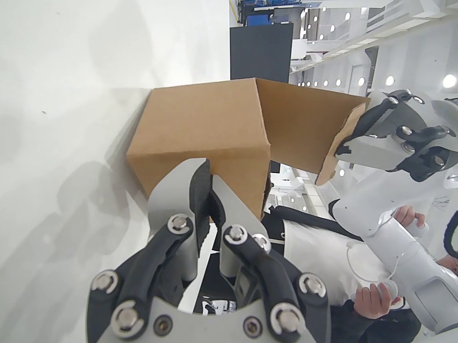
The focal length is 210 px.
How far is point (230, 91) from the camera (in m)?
0.146
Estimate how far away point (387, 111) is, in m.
0.170
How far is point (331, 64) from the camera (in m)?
6.499
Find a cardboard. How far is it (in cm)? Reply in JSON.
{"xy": [239, 124], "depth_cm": 12.4}
